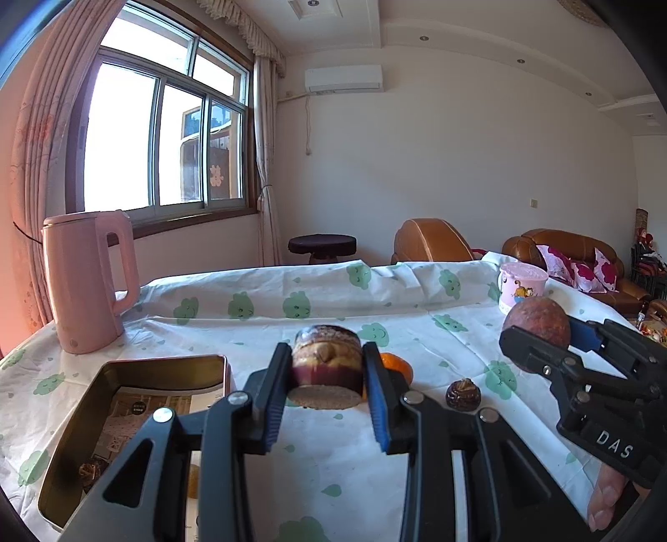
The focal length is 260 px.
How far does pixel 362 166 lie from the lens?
2299mm

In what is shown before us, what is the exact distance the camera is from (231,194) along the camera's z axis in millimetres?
2088

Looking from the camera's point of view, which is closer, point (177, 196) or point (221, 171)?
point (177, 196)

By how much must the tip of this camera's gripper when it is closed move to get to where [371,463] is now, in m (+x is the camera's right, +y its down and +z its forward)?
(0.035, 0.101, 0.027)

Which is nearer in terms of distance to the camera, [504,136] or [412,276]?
[412,276]

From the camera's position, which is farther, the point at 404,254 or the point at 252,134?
the point at 252,134

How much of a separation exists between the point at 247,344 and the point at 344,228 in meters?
2.31

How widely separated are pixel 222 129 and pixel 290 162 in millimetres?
827

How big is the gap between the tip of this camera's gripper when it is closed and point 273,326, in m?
0.25

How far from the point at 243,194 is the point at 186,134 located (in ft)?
2.78

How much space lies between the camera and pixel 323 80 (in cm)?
195.7

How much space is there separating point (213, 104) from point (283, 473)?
2.27 meters

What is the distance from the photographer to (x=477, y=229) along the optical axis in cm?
225.7

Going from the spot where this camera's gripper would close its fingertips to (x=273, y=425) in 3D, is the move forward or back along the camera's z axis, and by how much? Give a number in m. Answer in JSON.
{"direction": "back", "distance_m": 0.055}

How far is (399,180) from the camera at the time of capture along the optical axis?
2273 mm

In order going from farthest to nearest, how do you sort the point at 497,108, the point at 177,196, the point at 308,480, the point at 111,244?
the point at 497,108, the point at 177,196, the point at 111,244, the point at 308,480

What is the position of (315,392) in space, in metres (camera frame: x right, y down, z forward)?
(-0.004, 0.043, 0.097)

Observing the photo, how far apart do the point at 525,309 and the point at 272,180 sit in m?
2.54

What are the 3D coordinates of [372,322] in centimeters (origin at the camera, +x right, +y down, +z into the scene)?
(7.1, 5.7, 38.7)

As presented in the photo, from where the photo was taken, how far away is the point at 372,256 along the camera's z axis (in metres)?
2.56

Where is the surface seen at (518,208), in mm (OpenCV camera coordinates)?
(2070, -828, 2070)

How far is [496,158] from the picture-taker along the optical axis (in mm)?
1968

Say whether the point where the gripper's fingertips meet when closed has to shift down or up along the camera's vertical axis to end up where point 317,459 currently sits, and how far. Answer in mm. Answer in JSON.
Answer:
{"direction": "down", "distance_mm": 99}

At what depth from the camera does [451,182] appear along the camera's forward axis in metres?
2.17

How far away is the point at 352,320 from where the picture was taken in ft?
1.28

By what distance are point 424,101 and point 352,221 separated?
1.53 metres

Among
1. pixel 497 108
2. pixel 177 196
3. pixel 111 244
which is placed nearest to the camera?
pixel 111 244
